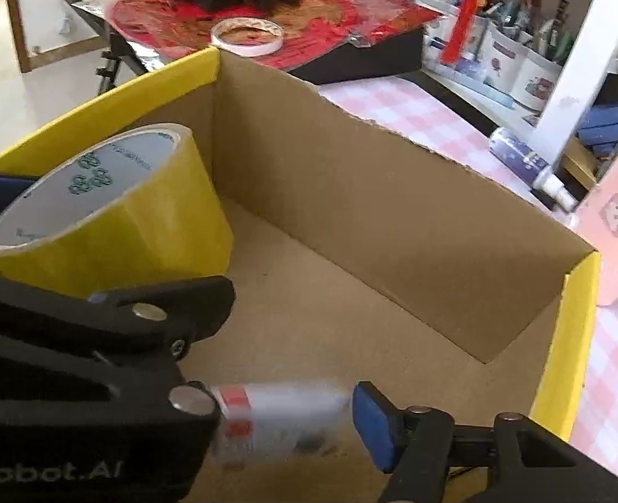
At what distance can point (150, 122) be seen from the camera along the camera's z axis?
205 mm

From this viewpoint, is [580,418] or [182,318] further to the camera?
[580,418]

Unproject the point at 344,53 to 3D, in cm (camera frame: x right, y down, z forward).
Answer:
(4.3, -22.4, 43.4)

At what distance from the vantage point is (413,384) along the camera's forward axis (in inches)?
8.99

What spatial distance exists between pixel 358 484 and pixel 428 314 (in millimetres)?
110

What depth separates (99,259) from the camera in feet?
0.303

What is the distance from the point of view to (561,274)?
0.178 meters

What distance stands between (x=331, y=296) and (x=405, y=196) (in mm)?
82

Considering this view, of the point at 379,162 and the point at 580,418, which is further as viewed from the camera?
the point at 580,418

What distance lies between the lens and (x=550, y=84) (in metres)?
0.501

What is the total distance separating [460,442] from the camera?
0.080 meters

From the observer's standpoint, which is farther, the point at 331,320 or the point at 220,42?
the point at 220,42

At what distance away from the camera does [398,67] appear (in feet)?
1.660

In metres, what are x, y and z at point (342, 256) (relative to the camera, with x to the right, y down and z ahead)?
(0.021, 0.003, 0.265)

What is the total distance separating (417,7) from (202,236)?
547 mm

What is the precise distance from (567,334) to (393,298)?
129 millimetres

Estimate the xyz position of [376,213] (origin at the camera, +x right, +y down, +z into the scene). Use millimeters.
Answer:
(37, -21, 228)

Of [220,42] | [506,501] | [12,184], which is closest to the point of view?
[506,501]

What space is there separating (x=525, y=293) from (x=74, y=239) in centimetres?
20.1

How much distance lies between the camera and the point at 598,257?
0.159 metres

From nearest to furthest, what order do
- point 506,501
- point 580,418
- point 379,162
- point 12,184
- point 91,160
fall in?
point 506,501 < point 12,184 < point 91,160 < point 379,162 < point 580,418

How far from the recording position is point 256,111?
9.17 inches

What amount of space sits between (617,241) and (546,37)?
1.274ft
